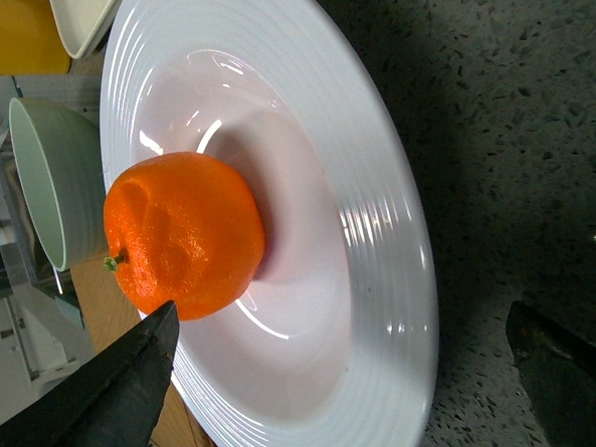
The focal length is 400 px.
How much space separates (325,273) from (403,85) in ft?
0.249

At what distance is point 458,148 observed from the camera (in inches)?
4.33

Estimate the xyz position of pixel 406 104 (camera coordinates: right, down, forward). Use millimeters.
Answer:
(32, -35, 119)

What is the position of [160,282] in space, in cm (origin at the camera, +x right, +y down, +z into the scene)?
(-5.1, 2.2, 14.9)

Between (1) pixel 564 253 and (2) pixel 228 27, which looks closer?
(1) pixel 564 253

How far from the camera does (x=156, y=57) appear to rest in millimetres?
168

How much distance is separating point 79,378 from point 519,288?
0.346ft

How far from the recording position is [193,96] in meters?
0.178

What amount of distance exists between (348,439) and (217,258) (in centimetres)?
7.7

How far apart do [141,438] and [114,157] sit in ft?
0.574

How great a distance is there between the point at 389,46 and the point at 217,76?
0.236ft

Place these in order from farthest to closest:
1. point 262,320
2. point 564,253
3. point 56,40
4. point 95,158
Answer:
point 56,40
point 95,158
point 262,320
point 564,253

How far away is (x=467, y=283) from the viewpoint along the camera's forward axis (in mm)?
118

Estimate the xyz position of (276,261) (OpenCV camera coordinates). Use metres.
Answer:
(-0.009, 0.017, 0.180)

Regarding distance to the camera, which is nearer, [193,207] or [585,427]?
[585,427]

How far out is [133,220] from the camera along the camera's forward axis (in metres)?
0.153

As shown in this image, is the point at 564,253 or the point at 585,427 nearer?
the point at 585,427

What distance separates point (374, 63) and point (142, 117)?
0.412 feet

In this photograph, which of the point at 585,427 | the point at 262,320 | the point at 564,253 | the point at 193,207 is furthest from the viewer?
the point at 262,320

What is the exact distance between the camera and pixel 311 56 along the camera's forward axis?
3.89 inches

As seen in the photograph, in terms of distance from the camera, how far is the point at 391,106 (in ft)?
0.403

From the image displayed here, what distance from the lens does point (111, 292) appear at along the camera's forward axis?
1.269 feet

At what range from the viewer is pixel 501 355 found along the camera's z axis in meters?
0.116
